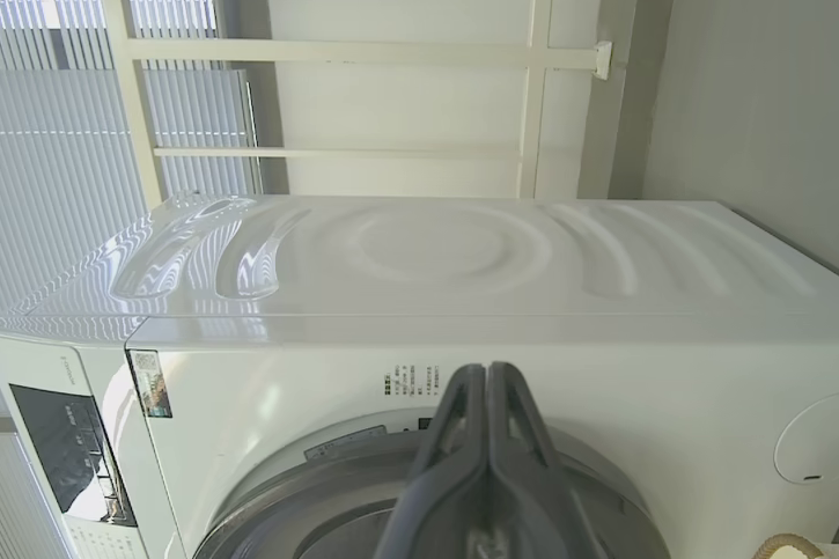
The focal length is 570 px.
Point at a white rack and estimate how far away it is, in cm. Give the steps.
Position in the image: (132, 50)
Edge pixels: (110, 40), (549, 29)
Size in the image = √((549 − 110)² + (40 − 29)²) = 439 px
Actual size ≈ 70.1 cm
Depth = focal length × actual size ÷ size in the image = 570 × 70.1 ÷ 439 = 91.0 cm
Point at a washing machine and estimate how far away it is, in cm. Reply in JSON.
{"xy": [225, 366], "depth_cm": 41.7}
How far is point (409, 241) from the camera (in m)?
0.56
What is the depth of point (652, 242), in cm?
57.1
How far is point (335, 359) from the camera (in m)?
0.42
